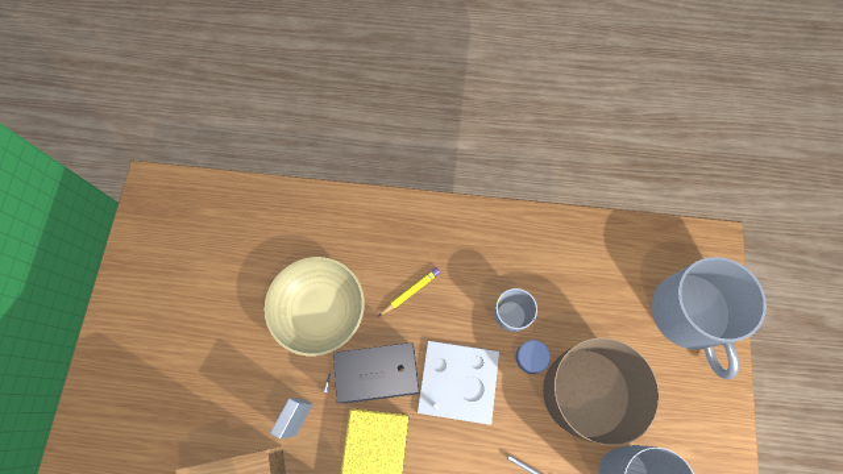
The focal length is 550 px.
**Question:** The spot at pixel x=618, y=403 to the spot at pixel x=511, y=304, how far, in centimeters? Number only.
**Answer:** 16.2

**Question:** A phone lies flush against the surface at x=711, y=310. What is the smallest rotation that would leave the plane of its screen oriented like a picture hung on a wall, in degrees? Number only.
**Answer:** 90

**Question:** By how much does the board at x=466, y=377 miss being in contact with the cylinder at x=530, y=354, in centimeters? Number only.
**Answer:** 2.0

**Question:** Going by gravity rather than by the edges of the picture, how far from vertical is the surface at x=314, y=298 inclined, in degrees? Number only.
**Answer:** 90

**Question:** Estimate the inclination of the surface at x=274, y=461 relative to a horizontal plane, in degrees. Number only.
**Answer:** 89

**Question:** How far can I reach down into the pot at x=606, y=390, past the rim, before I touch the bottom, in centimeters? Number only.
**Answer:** 7.7

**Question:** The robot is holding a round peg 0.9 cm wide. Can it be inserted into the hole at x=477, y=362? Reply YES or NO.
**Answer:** YES

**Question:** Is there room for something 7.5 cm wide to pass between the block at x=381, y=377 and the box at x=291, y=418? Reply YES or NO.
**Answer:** NO

